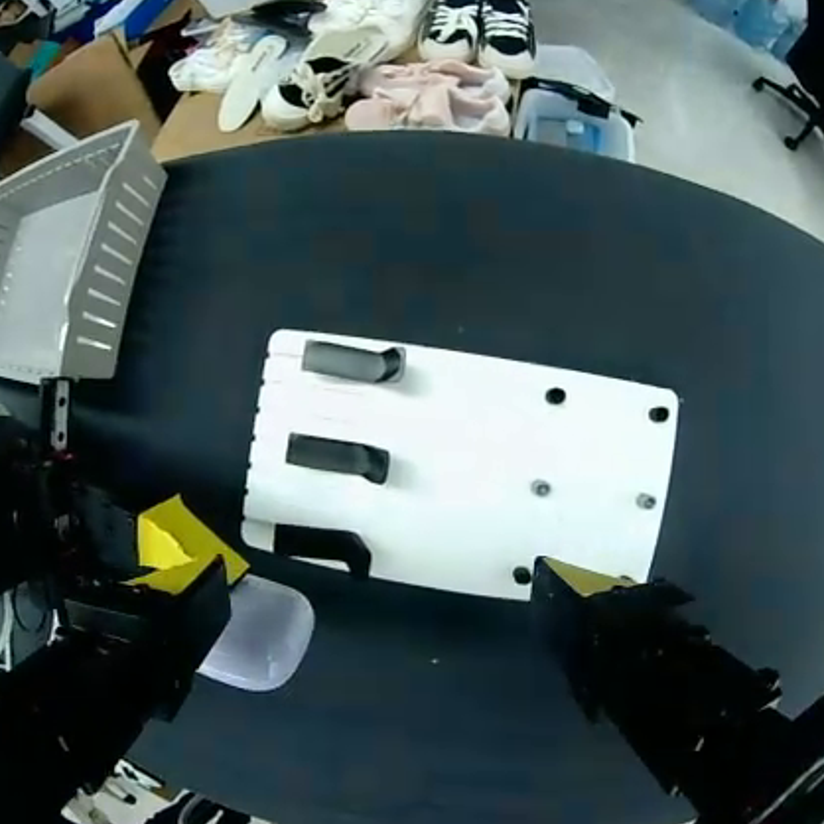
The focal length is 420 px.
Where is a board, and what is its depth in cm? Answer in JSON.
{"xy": [590, 450], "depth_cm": 25.2}
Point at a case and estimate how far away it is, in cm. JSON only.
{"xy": [259, 635], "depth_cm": 10.5}
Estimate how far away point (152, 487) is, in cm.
31.1
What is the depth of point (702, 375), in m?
0.25
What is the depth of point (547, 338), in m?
0.27
